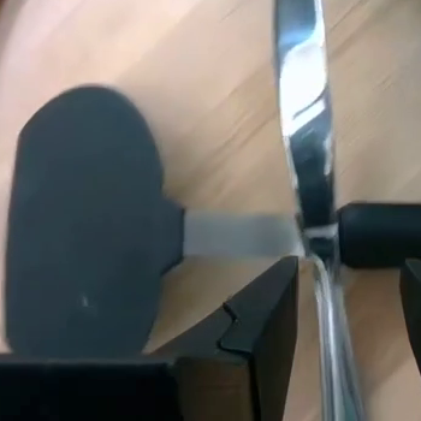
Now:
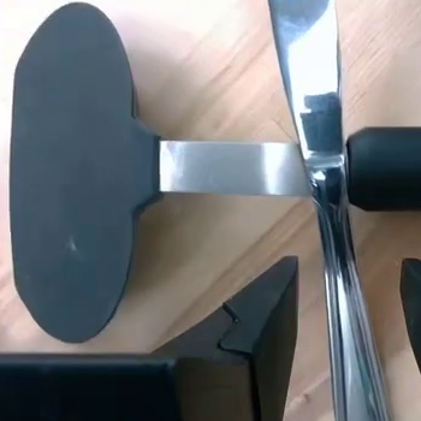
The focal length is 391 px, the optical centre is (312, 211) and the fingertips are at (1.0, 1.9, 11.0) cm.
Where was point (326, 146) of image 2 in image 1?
[322, 215]
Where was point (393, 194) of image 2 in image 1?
[374, 259]
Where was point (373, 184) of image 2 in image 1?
[360, 246]
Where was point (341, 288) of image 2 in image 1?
[331, 327]
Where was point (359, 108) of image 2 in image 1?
[341, 184]
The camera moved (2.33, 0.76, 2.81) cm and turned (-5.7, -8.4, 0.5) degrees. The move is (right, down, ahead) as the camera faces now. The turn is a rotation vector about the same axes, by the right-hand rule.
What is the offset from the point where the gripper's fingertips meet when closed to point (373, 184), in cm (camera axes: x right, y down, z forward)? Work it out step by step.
In image 1: (360, 246)
Lens distortion: small
Corrected for the turn = (360, 246) rotated by (5.7, 8.4, -0.5) degrees = (420, 207)
Shift in x = 420 - 373 = 47 px
Pixels from centre = 420 - 312 = 108 px
Depth = (focal length * move right - pixels from centre * move ahead) / shift = (391 * 2.33 - 108 * 2.81) / 47 = (911.03 - 303.48) / 47 = 607.55 / 47 = 12.9 cm
Right of the camera = (x - centre x) * depth / focal length = (373 - 312) * 12.9 / 391 = 2.0 cm
Down from the camera = (y - centre y) * depth / focal length = (184 - 211) * 12.9 / 391 = -0.9 cm
Offset = (right, down, depth) - fingertips = (2.0, -0.9, 12.9) - (1.0, 1.9, 11.0) = (1.0, -2.8, 1.9) cm
If I closed now, would that point be between the fingertips? no
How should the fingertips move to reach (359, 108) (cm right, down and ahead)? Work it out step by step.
In image 1: (341, 184)
Lens distortion: small
Corrected for the turn = (341, 184) rotated by (5.7, 8.4, -0.5) degrees = (400, 143)
Shift in x = 400 - 359 = 41 px
Pixels from centre = 400 - 312 = 88 px
Depth = (focal length * move right - pixels from centre * move ahead) / shift = (391 * 2.33 - 88 * 2.81) / 41 = (911.03 - 247.28) / 41 = 663.75 / 41 = 16.2 cm
Right of the camera = (x - centre x) * depth / focal length = (359 - 312) * 16.2 / 391 = 1.9 cm
Down from the camera = (y - centre y) * depth / focal length = (108 - 211) * 16.2 / 391 = -4.3 cm
Offset = (right, down, depth) - fingertips = (1.9, -4.3, 16.2) - (1.0, 1.9, 11.0) = (0.9, -6.2, 5.2) cm
If I closed now, would that point be between the fingertips? no
